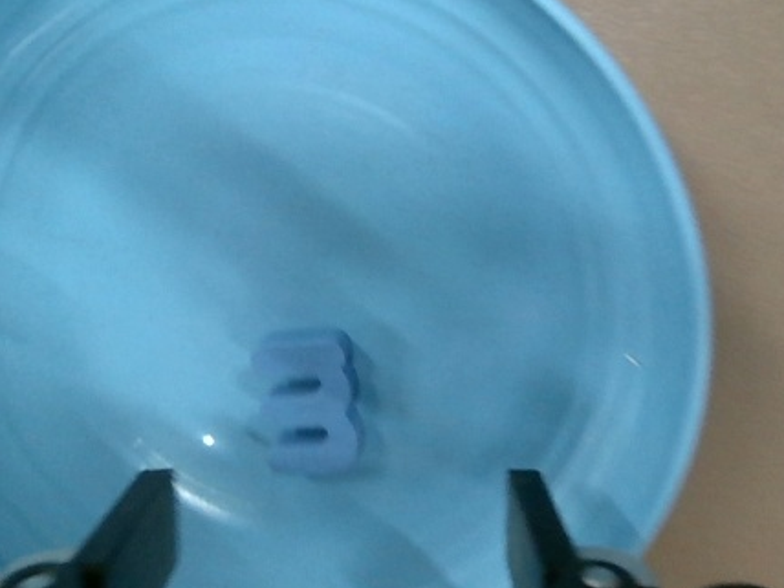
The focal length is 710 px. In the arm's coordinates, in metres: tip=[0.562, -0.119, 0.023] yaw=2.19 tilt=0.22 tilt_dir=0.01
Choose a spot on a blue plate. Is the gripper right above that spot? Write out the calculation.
Blue plate: pixel (226, 110)
Going straight down, the gripper lands at: (350, 460)
Error right in the image: about -0.028 m
Error up in the image: about 0.086 m
Image right, in the arm's axes = (cos(yaw), sin(yaw)) = (cos(2.19), sin(2.19)) = (-0.580, 0.814)
Image up, in the arm's axes = (-sin(yaw), cos(yaw)) = (-0.814, -0.580)
Move = error right * image right + error up * image up = -0.028 * (-0.580, 0.814) + 0.086 * (-0.814, -0.580) = (-0.054, -0.073) m
Target = tip + move = (0.562, -0.119) + (-0.054, -0.073) = (0.508, -0.192) m
Length of the move = sqrt((-0.054)^2 + (-0.073)^2) = 0.091 m
Lined up (within 0.02 m)? 0.091 >= 0.02, so no
